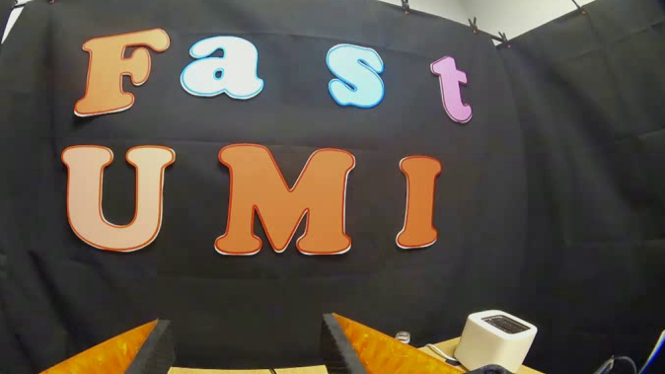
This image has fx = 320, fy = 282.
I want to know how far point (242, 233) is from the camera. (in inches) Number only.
28.3
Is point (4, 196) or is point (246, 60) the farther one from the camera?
point (246, 60)
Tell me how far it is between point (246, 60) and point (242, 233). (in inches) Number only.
21.3
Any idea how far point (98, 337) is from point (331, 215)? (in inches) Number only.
29.1
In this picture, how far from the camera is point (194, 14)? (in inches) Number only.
30.7
